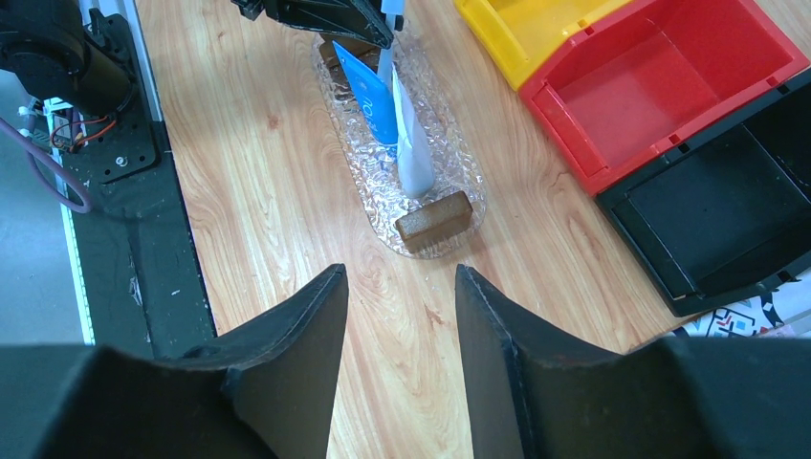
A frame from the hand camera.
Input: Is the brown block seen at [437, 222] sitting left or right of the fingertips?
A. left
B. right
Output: B
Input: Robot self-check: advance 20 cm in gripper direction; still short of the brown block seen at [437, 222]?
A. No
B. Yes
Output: A
